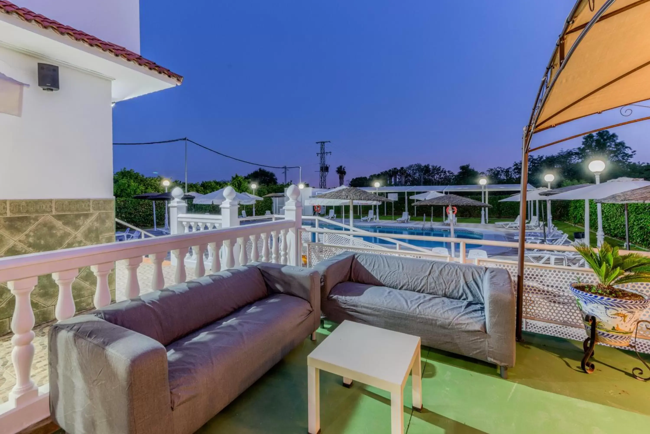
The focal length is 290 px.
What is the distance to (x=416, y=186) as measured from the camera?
71.7ft

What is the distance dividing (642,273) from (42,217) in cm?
540

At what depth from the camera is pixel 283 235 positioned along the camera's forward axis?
391 centimetres

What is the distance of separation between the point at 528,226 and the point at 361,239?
27.8 feet

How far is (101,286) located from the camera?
80.8 inches

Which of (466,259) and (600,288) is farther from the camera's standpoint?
(466,259)

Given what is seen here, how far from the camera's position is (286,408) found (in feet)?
6.35

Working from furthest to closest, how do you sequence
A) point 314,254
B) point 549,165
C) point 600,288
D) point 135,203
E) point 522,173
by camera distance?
point 549,165 > point 135,203 > point 314,254 > point 522,173 > point 600,288

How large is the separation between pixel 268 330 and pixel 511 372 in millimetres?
1972

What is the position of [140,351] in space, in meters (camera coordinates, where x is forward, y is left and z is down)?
(1.32, 0.83, 0.61)

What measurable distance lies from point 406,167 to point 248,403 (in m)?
29.4

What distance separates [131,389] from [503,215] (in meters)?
20.6

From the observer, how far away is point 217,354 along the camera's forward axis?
5.59ft

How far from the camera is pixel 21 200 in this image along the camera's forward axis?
2.82 meters

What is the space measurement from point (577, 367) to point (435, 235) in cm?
1062

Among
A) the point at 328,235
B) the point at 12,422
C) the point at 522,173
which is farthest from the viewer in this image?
the point at 328,235

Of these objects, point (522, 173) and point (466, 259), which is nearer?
point (522, 173)

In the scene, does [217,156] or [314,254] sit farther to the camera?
[217,156]

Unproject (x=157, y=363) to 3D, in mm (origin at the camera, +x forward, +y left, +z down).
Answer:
(1349, 775, 678)

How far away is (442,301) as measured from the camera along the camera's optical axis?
8.65ft

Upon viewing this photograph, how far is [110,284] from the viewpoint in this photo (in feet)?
11.7

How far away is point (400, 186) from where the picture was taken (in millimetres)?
20141

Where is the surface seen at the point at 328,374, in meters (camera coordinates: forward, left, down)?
(2.30, -0.02, 1.25)
